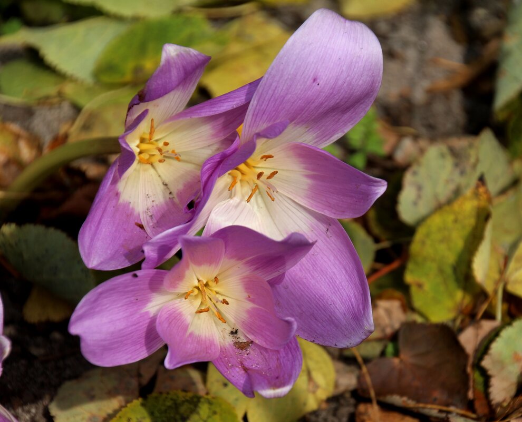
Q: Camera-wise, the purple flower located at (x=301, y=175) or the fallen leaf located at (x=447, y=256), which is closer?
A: purple flower
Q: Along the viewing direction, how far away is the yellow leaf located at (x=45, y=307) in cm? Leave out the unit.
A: 27.1
